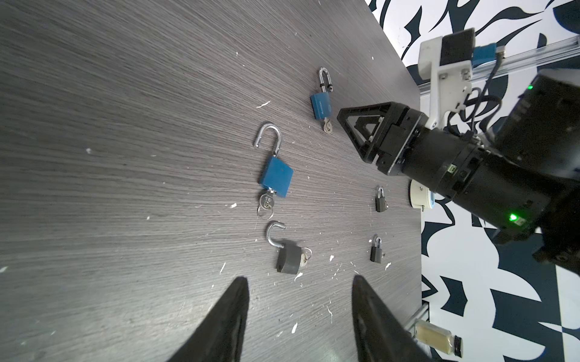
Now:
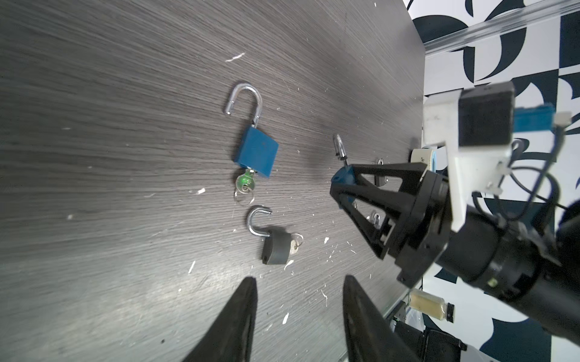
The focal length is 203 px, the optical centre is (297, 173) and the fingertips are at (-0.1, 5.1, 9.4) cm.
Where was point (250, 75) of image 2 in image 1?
[273, 117]
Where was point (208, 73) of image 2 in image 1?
[244, 116]
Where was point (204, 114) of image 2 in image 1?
[239, 146]
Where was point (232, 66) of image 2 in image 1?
[260, 111]
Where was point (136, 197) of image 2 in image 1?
[189, 206]
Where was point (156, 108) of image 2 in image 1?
[208, 142]
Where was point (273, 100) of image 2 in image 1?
[289, 136]
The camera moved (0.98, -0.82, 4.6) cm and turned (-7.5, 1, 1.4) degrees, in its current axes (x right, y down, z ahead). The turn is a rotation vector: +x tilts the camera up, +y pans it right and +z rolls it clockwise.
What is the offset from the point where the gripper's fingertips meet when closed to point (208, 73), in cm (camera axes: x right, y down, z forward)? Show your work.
In image 1: (244, 116)
Lens distortion: small
Corrected for the turn = (244, 116) rotated by (7.5, -1, -1.4) degrees = (236, 87)
Shift in x = 236 − 208 = 28 px
Pixels from centre = 236 − 297 = -61 px
Depth = (focal length × move right − pixels from centre × move ahead) ÷ shift = (203 × 0.98 − (-61) × 4.6) ÷ 28 = (198.94 − (-280.6)) ÷ 28 = 479.54 ÷ 28 = 17.1 cm
Right of the camera ≈ -7.5 cm
Down from the camera ≈ -7.9 cm
From the fingertips = (right, down, depth) − fingertips = (-7.5, -7.9, 17.1) − (-0.1, 5.1, 9.4) = (-7.4, -13.0, 7.7) cm
Is that point where the fingertips would close? no
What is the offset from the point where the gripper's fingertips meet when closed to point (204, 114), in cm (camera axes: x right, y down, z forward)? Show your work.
In image 1: (239, 146)
Lens distortion: small
Corrected for the turn = (239, 146) rotated by (7.5, -1, -1.4) degrees = (233, 120)
Shift in x = 233 − 204 = 29 px
Pixels from centre = 233 − 297 = -64 px
Depth = (focal length × move right − pixels from centre × move ahead) ÷ shift = (203 × 0.98 − (-64) × 4.6) ÷ 29 = (198.94 − (-294.4)) ÷ 29 = 493.34 ÷ 29 = 17.0 cm
Right of the camera ≈ -7.8 cm
Down from the camera ≈ -4.6 cm
From the fingertips = (right, down, depth) − fingertips = (-7.8, -4.6, 17.0) − (-0.1, 5.1, 9.4) = (-7.7, -9.7, 7.6) cm
Is that point where the fingertips would close? no
